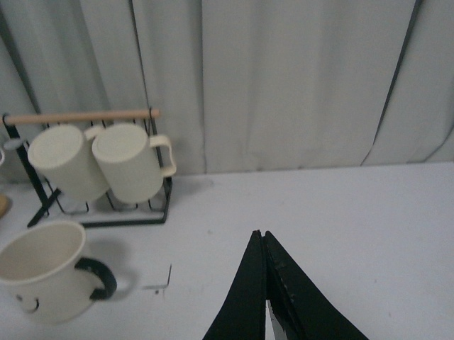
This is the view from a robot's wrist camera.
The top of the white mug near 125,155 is 17.1 centimetres above the table.
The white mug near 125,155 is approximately 10.2 centimetres in width.
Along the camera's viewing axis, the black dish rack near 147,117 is 43.3 centimetres out.
